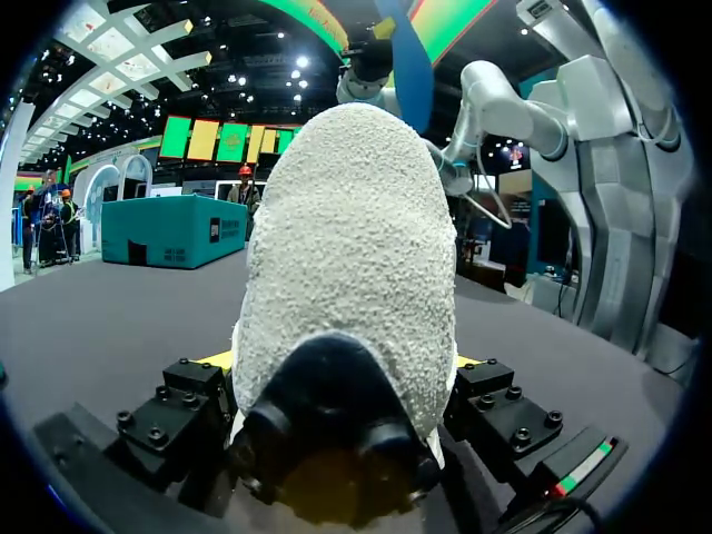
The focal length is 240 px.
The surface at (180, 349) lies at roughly 13.7 centimeters from the camera.
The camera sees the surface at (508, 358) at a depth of 16.3 centimeters.
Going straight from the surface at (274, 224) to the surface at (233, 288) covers 28.0 centimeters.
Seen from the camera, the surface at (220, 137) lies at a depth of 435.2 centimeters.
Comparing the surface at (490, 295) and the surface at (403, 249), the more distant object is the surface at (490, 295).
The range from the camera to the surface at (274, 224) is 6.3 centimeters.
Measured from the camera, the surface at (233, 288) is 30.2 centimeters away.
